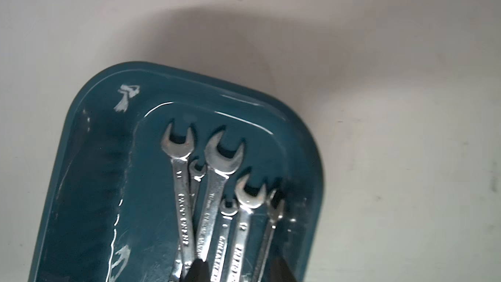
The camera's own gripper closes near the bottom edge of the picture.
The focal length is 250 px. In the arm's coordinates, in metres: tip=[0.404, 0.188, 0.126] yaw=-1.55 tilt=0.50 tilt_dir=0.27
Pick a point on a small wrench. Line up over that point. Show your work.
Small wrench: pixel (275, 210)
Where the gripper would land: (253, 198)
Offset right in the picture ≈ 0.018 m
Offset up in the picture ≈ -0.007 m
Picture right, in the arm's axes = (cos(yaw), sin(yaw)) = (cos(-1.55), sin(-1.55)) = (0.021, -1.000)
Picture up, in the arm's axes = (-sin(yaw), cos(yaw)) = (1.000, 0.021)
Move = offset right × picture right + offset up × picture up = 0.018 × (0.021, -1.000) + (-0.007) × (1.000, 0.021) = (-0.007, -0.018) m
Target = tip + move = (0.404, 0.188) + (-0.007, -0.018) = (0.397, 0.170) m
Distance to move = √((-0.007)² + (-0.018)²) = 0.019 m
Already lined up (within 0.02 m)? 0.019 < 0.02, so yes
